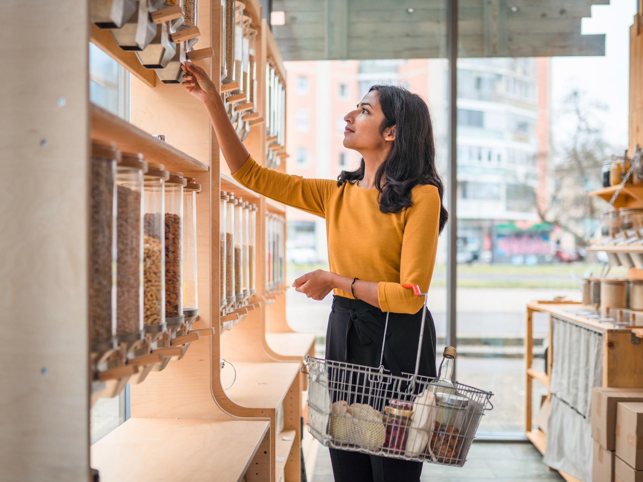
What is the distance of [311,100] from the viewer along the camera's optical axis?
3828 millimetres

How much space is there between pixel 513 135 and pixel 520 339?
1.39 metres

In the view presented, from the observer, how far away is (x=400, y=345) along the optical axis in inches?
61.5

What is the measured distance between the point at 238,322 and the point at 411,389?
41.4 inches

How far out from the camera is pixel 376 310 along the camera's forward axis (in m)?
1.59

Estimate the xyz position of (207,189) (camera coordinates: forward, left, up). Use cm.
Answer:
(148, 30, 14)

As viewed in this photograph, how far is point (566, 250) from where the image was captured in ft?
12.6

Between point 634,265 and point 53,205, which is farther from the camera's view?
point 634,265

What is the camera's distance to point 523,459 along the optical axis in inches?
135

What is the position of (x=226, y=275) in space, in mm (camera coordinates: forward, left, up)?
(1791, 306, -113)

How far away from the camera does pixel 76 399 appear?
2.64 feet

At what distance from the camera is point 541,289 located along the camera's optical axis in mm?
3874

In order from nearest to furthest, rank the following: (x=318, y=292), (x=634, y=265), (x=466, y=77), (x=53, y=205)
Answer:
(x=53, y=205)
(x=318, y=292)
(x=634, y=265)
(x=466, y=77)

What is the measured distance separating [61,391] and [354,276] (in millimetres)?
930

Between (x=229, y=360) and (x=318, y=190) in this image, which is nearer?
(x=318, y=190)

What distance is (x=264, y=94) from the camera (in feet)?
8.25

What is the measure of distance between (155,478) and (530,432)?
10.4 ft

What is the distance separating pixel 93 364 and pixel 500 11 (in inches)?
146

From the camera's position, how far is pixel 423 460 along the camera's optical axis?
1200mm

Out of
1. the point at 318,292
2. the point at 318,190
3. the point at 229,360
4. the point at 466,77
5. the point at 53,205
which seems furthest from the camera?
the point at 466,77

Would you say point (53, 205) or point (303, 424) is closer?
point (53, 205)

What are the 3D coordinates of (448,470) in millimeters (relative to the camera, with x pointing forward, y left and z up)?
(3249, -734, -1325)

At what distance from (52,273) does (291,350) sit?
6.83 ft
